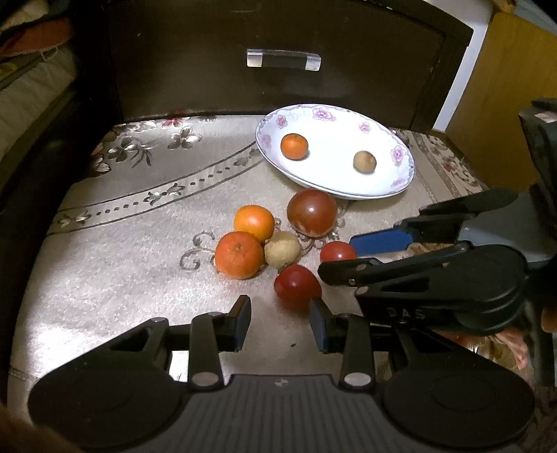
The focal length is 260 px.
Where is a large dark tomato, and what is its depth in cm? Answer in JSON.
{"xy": [312, 213], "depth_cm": 20.1}
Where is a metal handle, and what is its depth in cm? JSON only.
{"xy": [283, 60], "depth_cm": 25.2}
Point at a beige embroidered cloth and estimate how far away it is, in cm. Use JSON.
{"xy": [122, 244], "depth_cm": 19.5}
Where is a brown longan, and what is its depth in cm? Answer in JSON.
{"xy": [365, 161], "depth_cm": 26.4}
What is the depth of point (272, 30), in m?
0.23
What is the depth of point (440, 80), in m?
0.28
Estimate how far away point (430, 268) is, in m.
0.12
